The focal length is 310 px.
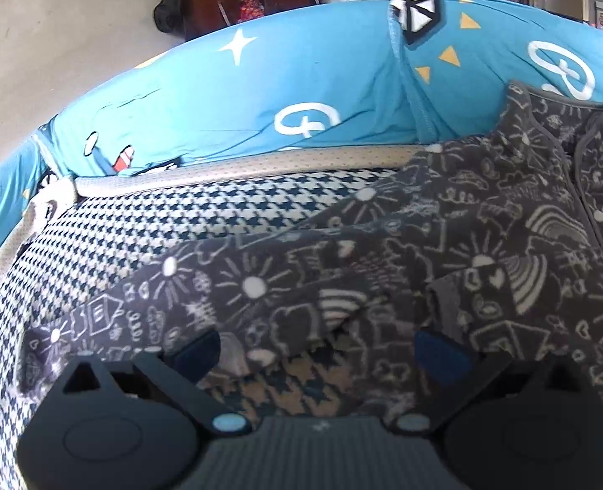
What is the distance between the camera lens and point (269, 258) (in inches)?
8.04

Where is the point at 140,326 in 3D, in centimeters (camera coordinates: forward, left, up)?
(23.3, 13.8, -6.7)

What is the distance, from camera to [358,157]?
0.987ft

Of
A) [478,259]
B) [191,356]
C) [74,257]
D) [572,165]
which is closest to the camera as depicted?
[191,356]

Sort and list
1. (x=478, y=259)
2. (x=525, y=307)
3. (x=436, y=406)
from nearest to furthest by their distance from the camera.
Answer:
(x=436, y=406) < (x=525, y=307) < (x=478, y=259)

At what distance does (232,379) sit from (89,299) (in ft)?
0.72

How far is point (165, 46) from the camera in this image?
1267 millimetres

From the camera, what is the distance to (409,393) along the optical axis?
133mm

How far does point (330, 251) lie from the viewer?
0.637 feet

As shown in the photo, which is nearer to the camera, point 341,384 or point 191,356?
point 191,356

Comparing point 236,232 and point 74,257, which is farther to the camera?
point 74,257

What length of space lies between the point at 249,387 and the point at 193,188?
0.867 ft

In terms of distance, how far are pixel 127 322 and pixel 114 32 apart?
1.41 meters

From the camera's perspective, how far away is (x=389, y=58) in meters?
0.26

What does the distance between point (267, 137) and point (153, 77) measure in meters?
0.20

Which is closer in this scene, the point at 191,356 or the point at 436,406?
the point at 436,406

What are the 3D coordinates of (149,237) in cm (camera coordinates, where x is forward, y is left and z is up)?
(31.8, 16.9, 0.9)

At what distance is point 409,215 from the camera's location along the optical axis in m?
0.20

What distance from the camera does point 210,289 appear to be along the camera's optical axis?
8.59 inches

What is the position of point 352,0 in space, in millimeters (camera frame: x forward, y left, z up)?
(1258, -245, 1306)

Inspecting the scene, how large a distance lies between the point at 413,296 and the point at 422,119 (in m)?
0.20

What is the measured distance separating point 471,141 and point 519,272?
0.14 m

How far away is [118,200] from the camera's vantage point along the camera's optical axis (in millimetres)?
410
